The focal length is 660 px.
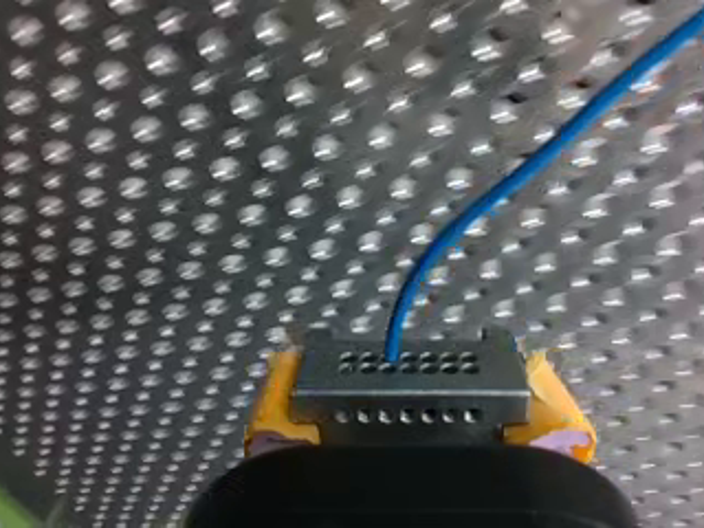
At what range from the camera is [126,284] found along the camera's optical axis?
0.287m

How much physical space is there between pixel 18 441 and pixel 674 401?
0.355 m

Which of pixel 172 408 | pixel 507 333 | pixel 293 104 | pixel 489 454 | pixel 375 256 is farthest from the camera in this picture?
pixel 172 408

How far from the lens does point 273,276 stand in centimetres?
26.4

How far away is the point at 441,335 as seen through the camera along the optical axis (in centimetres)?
26.4

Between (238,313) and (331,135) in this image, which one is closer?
(331,135)

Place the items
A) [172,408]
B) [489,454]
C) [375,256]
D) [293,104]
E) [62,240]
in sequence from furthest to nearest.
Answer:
[172,408] → [62,240] → [375,256] → [293,104] → [489,454]

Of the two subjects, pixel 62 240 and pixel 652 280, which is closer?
pixel 652 280

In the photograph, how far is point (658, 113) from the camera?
186 millimetres

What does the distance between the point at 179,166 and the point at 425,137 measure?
0.089 meters

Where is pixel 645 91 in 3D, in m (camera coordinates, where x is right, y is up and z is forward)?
(0.083, 0.049, 0.183)

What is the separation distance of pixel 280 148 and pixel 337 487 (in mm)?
155

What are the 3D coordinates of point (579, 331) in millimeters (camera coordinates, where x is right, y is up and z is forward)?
(86, -25, 246)

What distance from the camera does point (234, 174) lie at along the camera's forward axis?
236 millimetres

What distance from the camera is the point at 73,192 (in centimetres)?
25.9

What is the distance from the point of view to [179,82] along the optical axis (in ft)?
0.713

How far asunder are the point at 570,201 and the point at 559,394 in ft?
0.327

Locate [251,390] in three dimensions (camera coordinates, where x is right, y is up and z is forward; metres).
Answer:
(-0.047, -0.060, 0.315)

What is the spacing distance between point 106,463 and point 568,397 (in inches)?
13.09

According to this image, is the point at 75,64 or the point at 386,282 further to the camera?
the point at 386,282

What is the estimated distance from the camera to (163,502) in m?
0.409

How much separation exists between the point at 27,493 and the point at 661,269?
41.3 centimetres

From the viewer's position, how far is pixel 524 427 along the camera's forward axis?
121 millimetres
